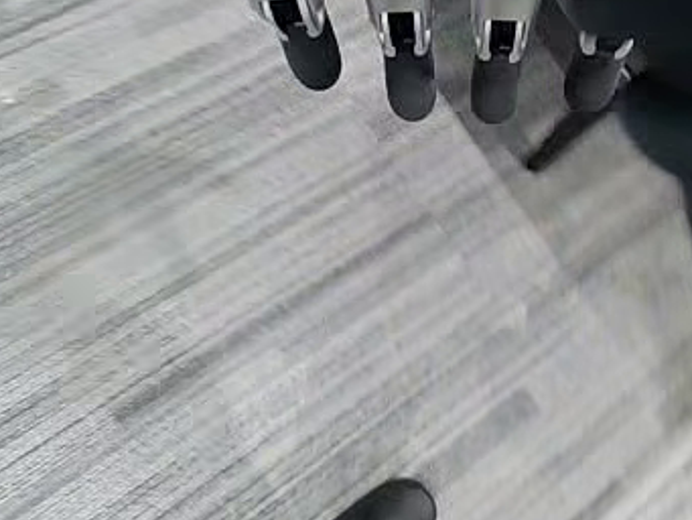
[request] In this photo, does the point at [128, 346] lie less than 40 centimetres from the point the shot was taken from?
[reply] No
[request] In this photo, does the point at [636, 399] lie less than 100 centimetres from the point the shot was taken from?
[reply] Yes
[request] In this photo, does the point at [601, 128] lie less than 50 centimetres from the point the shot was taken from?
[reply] No
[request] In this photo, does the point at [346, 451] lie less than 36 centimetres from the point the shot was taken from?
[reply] No
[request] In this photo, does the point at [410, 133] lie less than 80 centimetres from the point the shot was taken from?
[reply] Yes
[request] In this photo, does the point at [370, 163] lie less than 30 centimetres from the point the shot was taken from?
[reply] No
